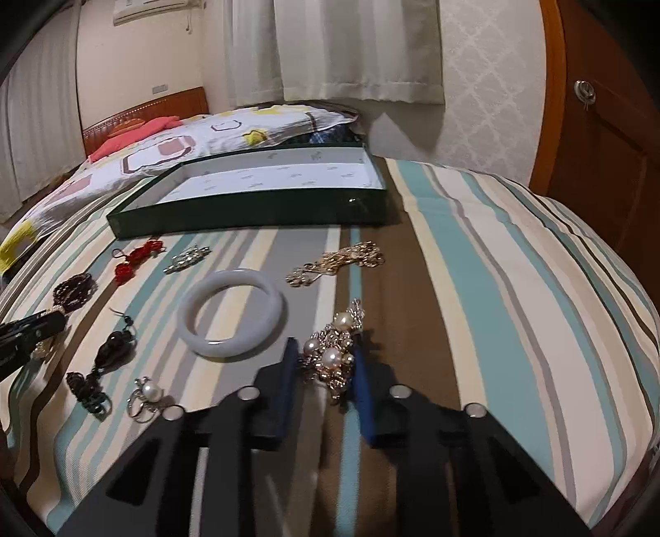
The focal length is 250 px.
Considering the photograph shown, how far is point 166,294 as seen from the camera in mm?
166

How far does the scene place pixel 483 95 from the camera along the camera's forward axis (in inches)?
19.30

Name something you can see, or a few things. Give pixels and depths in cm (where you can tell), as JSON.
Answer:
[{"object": "white bangle", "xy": [231, 312]}, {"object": "gold pearl flower brooch", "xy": [332, 355], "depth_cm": 11.0}, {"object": "wooden door", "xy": [611, 136]}, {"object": "gold chain brooch", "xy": [338, 262]}, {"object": "black pendant", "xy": [111, 347], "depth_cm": 11.5}, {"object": "pearl ring", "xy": [144, 397]}]

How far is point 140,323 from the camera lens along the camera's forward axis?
0.476 ft

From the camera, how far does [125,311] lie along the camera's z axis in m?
0.153

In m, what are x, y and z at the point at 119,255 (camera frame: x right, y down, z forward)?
(-0.228, -0.031, 0.215)

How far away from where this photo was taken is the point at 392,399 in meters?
0.074

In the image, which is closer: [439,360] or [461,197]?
[439,360]

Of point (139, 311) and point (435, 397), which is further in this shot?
point (139, 311)

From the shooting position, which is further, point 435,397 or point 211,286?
point 211,286

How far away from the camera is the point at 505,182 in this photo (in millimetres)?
369

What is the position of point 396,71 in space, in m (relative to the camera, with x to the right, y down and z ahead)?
(0.239, -0.683, 0.577)

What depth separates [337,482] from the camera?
0.261 ft

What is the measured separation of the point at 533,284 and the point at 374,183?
0.202 metres

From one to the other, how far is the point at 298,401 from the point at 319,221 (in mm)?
161

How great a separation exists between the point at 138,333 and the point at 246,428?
129mm

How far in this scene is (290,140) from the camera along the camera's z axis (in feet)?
2.610

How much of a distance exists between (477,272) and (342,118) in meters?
0.945
